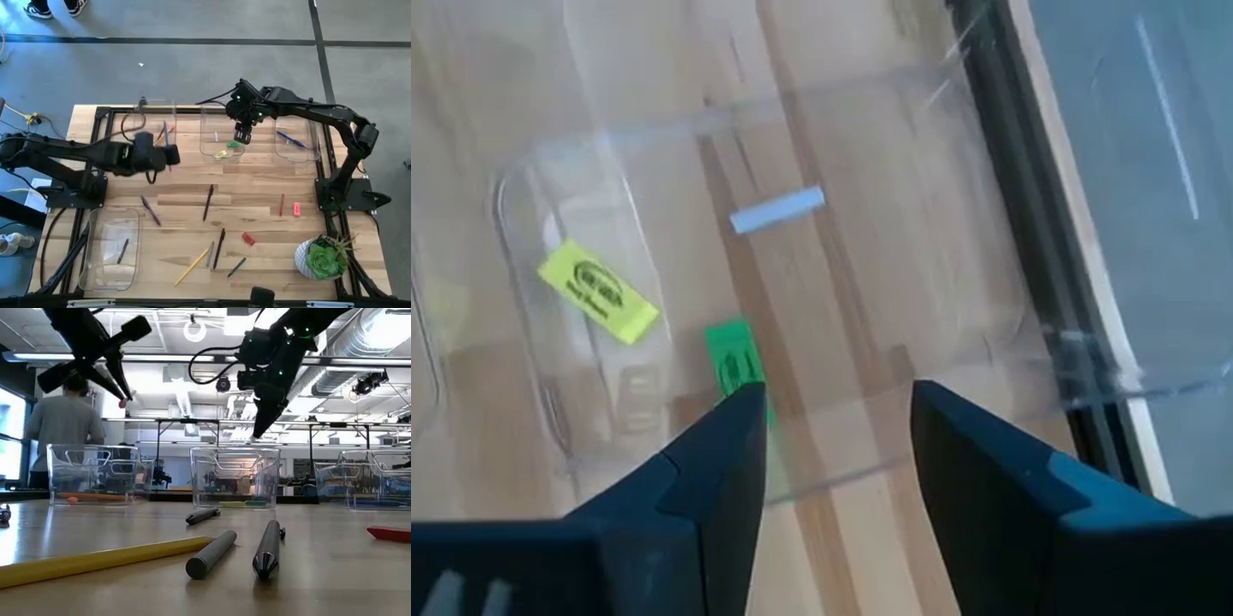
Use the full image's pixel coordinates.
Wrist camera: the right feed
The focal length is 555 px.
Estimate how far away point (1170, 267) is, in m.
0.284
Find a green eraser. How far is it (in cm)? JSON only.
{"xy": [733, 361], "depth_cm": 24.5}
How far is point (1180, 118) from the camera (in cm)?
29.0
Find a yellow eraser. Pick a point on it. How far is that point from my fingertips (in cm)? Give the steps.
Where the fingertips would meet: at (846, 403), depth ≈ 10.9 cm
Yellow eraser: at (600, 286), depth ≈ 23.9 cm
Forward = object depth - fingertip depth = 23.9 - 10.9 = 13.0 cm
Right of the fingertips ≈ -9.4 cm
Down from the fingertips ≈ -2.8 cm
Straight-line distance = √(forward² + right² + down²) = √(13.0² + (-9.4)² + (-2.8)²) = 16.3 cm
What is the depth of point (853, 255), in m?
0.261
